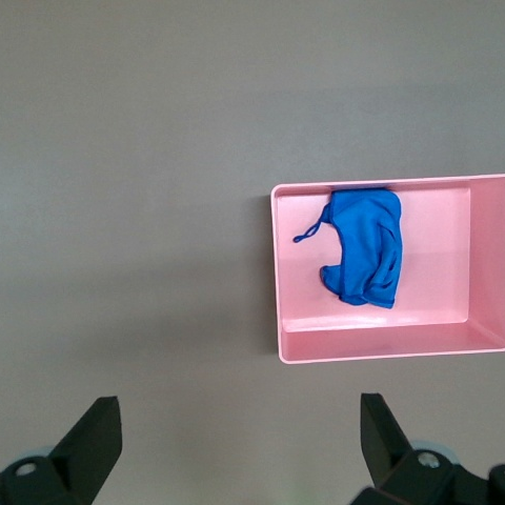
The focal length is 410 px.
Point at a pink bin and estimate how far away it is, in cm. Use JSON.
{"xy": [452, 309], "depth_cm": 65.6}
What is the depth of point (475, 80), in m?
0.600
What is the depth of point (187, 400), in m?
0.674
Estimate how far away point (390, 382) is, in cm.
67.2
